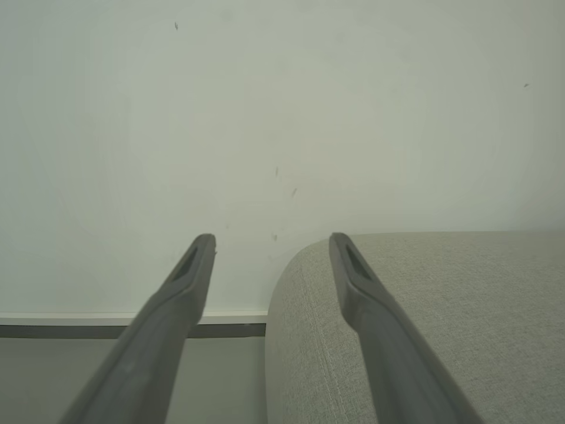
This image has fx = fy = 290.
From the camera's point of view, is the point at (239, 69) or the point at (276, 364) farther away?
The point at (239, 69).
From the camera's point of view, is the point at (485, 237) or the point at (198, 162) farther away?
The point at (198, 162).
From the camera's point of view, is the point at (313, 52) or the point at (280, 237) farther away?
The point at (280, 237).
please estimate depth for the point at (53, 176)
0.463 m.
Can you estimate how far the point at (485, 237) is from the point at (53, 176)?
0.666 m.
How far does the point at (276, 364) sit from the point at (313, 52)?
0.417 m.
